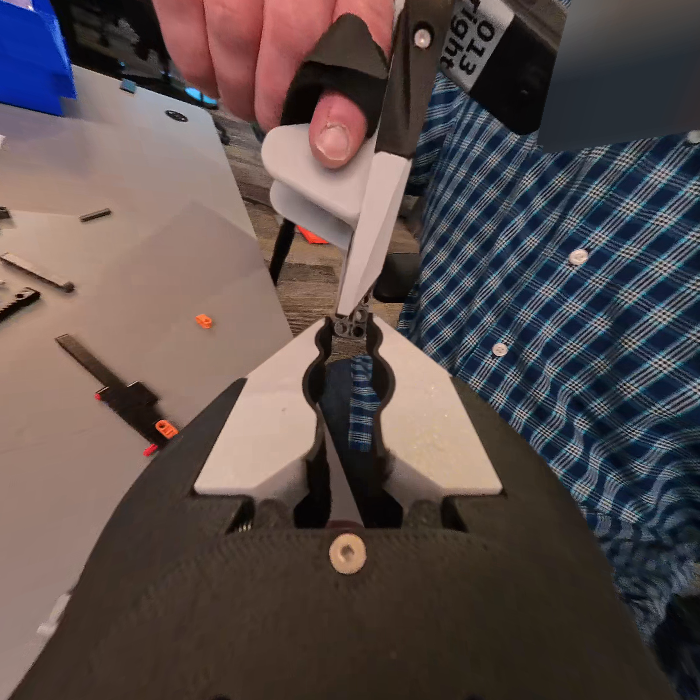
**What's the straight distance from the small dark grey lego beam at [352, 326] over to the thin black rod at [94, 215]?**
approximately 347 mm

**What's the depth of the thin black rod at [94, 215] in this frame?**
approximately 310 mm

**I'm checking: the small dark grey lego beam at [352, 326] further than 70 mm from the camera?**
yes

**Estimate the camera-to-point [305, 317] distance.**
approximately 1359 mm

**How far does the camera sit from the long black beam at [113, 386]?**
approximately 221 mm

